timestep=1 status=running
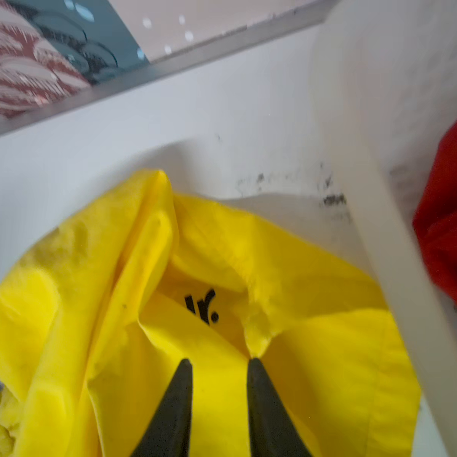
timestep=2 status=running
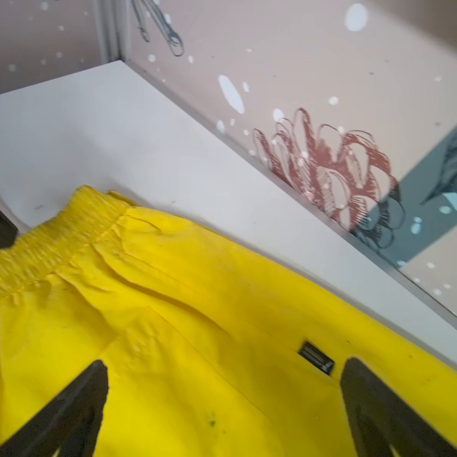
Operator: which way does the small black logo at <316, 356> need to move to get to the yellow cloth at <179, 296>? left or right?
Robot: Left.
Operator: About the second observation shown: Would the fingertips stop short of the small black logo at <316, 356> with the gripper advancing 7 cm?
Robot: Yes.
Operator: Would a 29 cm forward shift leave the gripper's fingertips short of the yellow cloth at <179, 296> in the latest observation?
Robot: No.
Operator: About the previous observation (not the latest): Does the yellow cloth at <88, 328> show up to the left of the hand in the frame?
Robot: Yes.
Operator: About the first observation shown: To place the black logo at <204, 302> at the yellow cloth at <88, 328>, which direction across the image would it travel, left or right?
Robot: Left.
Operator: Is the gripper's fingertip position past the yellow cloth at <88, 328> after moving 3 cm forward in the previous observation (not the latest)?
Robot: No.
